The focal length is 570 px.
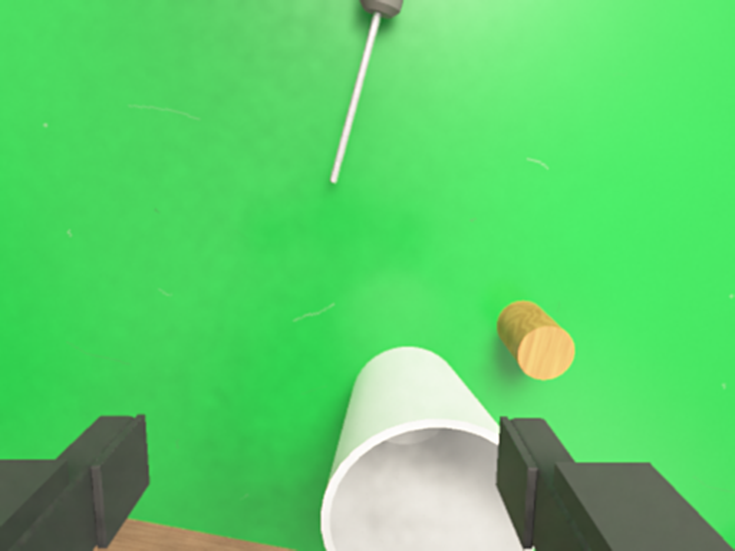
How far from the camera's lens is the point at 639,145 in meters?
0.285

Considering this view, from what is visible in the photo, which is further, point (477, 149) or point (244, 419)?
point (244, 419)

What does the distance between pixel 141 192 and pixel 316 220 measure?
0.087 m

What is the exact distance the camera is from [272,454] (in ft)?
1.055

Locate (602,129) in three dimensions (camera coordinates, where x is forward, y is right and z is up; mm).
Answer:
(283, 116, 72)

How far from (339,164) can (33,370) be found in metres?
0.197

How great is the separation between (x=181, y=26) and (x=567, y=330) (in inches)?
9.68

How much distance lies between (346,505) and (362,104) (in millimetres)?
184

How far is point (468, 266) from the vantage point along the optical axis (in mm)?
298

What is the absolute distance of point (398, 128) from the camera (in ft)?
0.916

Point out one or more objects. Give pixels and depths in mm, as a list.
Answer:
- cup (415, 467): 301 mm
- screwdriver (378, 13): 255 mm
- cylinder (534, 340): 267 mm

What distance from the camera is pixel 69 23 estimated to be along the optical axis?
0.861 feet

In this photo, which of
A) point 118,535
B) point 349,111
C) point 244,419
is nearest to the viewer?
point 349,111

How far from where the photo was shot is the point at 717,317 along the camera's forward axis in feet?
1.017

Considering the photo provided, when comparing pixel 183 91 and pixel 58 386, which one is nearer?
pixel 183 91

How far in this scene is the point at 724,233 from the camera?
0.978ft

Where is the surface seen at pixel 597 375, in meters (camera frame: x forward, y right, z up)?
(0.316, 0.127, -0.055)

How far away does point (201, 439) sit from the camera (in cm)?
31.8
